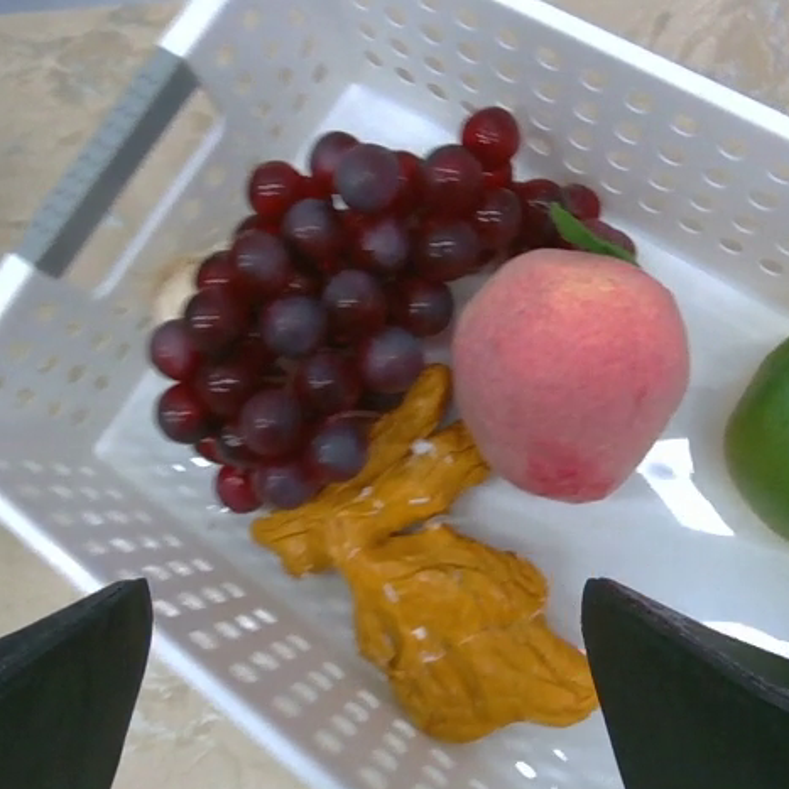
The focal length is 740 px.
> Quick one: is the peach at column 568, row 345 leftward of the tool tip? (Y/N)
N
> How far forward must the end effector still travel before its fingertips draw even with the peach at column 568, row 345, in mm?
Around 76 millimeters to go.
